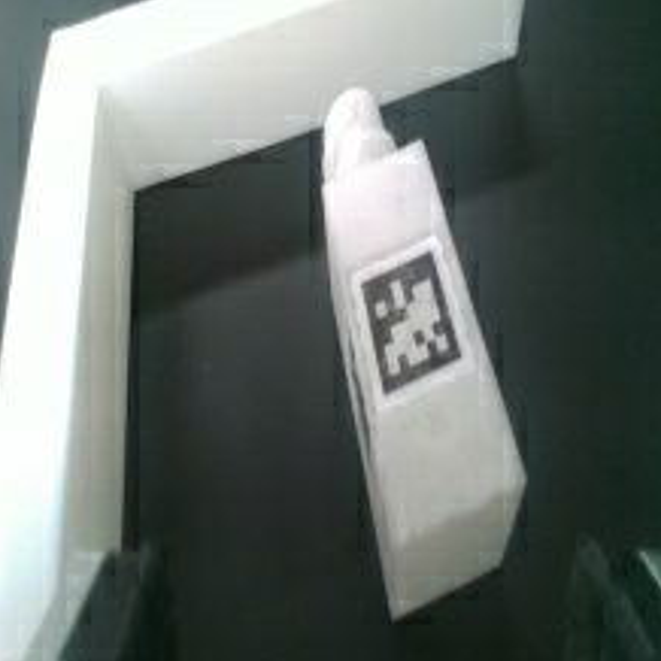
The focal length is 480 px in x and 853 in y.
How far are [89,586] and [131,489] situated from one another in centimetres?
7.4

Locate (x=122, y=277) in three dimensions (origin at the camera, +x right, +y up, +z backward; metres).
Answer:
(-0.071, 0.010, -0.165)

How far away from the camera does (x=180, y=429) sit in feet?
0.491

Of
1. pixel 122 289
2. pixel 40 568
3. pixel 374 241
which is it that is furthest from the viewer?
pixel 122 289

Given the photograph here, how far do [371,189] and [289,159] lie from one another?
0.185ft

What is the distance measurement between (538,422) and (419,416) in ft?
0.159

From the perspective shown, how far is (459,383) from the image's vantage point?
4.46 inches

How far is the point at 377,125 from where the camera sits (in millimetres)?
155

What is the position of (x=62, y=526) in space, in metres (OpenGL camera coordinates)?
(-0.063, -0.026, -0.114)

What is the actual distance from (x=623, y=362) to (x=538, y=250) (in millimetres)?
32

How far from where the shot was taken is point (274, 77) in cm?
17.2

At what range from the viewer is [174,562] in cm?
13.6

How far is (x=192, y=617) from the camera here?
0.130 metres

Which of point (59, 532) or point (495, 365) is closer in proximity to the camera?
point (59, 532)

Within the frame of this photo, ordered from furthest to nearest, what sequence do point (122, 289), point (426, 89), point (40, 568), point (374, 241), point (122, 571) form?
point (426, 89) > point (122, 289) > point (374, 241) > point (40, 568) > point (122, 571)

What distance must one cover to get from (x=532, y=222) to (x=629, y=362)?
39mm

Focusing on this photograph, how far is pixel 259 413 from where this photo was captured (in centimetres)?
14.9

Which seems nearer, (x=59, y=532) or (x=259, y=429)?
(x=59, y=532)

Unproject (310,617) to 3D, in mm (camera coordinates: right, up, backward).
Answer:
(-5, -43, -127)

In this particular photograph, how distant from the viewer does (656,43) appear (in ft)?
0.604

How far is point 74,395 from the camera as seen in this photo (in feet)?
0.415

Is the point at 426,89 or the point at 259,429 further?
the point at 426,89
